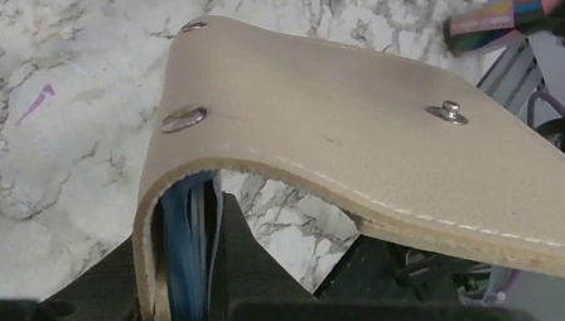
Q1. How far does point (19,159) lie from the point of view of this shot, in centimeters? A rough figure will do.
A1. roughly 24 cm

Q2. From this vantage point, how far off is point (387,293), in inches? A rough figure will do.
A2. roughly 17 in

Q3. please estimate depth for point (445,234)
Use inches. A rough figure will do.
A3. roughly 3 in

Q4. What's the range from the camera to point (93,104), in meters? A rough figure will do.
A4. roughly 0.27 m

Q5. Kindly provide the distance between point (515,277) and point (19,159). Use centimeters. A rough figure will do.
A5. roughly 51 cm

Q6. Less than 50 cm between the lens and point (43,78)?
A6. yes

